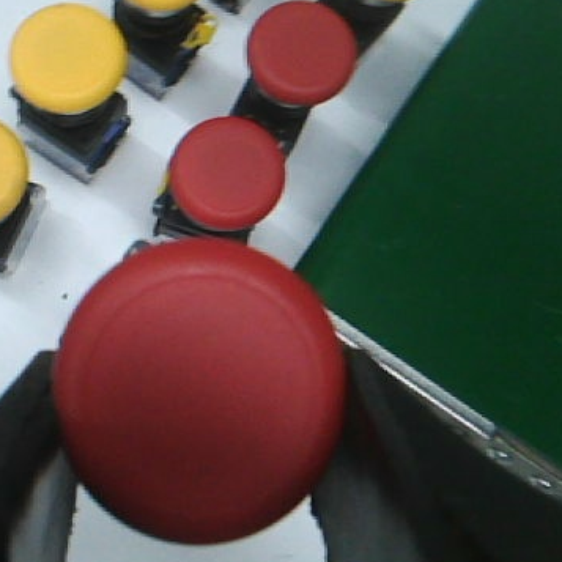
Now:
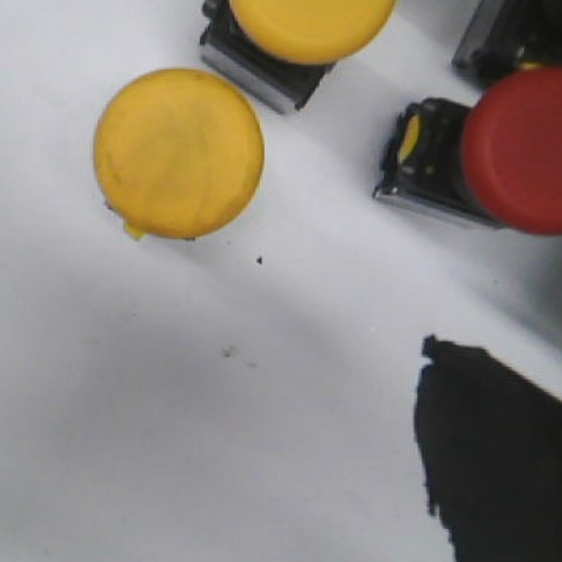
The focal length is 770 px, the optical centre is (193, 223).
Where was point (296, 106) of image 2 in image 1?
[88, 170]
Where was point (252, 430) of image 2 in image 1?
hidden
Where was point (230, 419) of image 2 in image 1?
hidden
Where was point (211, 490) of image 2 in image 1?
hidden
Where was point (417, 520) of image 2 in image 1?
hidden
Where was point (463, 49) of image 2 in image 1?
hidden
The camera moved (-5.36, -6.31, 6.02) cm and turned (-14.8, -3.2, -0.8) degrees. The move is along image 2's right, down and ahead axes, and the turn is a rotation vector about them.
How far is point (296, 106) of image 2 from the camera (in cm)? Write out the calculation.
In image 1: (88, 170)
Lens distortion: small
With the camera's turn undone = (88, 170) rotated by (14.8, 3.2, 0.8) degrees = (130, -39)
Parallax in x = 130 - 296 = -166 px
Pixels from centre = 130 - 193 = -63 px
Depth = (focal length * move right - pixels from centre * move ahead) / parallax = (770 * (-5.36) - (-63) * 6.02) / (-166) = (-4127.2 - (-379.26)) / (-166) = -3747.94 / (-166) = 22.6 cm
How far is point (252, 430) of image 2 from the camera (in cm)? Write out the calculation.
In image 1: hidden, so can't triangulate
Depth: about 24.3 cm
